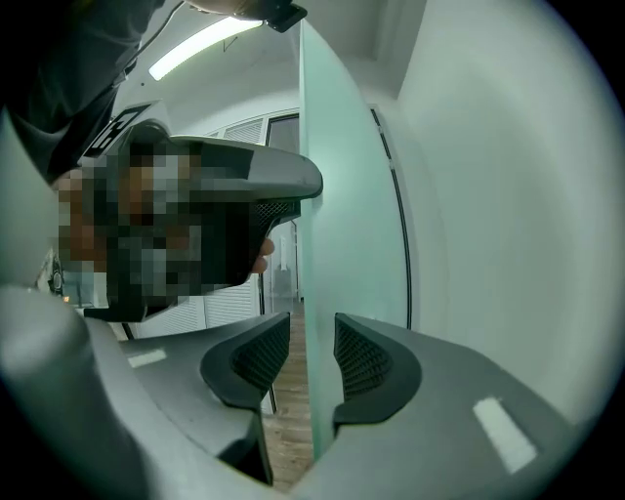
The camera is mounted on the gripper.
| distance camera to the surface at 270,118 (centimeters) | 87.1 |
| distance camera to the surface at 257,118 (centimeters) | 87.9 |
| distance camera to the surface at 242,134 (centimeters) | 89.1 |
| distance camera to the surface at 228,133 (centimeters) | 90.9 |
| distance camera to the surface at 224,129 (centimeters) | 90.5 |
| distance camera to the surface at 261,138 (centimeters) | 85.6 |
